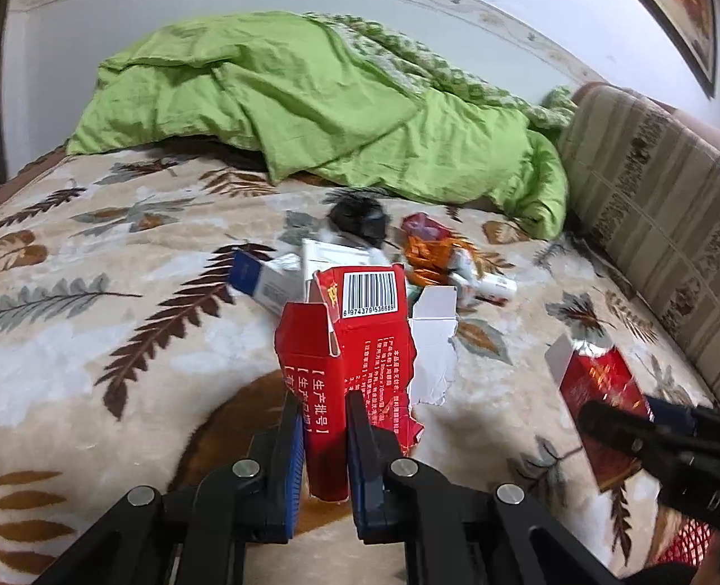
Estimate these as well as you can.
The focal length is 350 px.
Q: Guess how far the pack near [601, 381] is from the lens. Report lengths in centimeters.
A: 13.9 cm
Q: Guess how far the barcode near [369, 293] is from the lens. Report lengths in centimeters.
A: 12.7 cm
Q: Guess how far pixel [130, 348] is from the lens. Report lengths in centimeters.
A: 19.6 cm
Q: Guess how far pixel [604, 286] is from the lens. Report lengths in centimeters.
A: 55.3 cm
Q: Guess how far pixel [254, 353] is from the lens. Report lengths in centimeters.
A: 23.1 cm
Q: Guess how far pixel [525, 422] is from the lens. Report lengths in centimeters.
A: 23.6 cm
